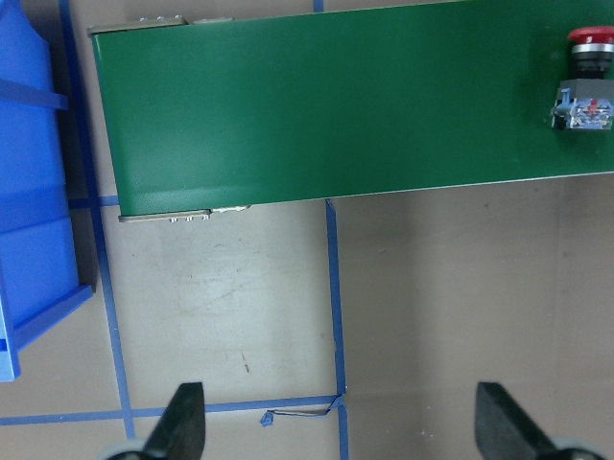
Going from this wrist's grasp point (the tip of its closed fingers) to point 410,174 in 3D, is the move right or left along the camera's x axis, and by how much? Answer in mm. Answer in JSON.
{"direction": "right", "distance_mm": 74}

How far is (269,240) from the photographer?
1.522 ft

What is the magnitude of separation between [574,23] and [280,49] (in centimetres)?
24.3

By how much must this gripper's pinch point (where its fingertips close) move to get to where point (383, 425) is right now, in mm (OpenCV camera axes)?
(71, 162, 344)

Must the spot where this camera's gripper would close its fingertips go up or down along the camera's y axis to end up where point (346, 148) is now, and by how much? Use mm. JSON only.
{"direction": "up", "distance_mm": 129}

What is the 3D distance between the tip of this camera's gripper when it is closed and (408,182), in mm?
255

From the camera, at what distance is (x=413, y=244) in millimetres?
467

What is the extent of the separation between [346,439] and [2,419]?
1.272 feet

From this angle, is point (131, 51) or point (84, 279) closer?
point (131, 51)

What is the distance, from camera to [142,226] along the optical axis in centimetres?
45.9

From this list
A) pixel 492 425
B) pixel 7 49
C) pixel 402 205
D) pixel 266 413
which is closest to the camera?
pixel 492 425

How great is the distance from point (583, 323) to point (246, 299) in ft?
1.21

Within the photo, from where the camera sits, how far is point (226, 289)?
1.551 feet

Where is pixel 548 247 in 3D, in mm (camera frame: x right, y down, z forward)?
(252, 17, 470)

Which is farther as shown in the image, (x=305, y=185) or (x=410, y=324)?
(x=410, y=324)

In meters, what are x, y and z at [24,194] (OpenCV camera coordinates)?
(-0.242, -0.032, 0.376)

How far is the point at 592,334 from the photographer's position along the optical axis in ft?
1.60

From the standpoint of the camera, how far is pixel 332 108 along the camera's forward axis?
374 mm

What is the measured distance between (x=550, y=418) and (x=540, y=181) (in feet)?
0.89

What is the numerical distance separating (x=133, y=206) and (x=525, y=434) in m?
0.35

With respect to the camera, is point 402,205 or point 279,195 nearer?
point 279,195

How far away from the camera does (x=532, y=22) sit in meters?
0.36

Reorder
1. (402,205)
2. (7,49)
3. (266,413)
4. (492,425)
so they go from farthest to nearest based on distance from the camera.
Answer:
(266,413) → (402,205) → (7,49) → (492,425)

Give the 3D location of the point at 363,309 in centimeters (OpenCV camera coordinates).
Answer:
(5.8, 8.3, 47.9)

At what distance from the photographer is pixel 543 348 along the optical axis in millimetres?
490

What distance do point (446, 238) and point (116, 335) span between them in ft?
1.21

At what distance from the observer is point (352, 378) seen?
49.3 centimetres
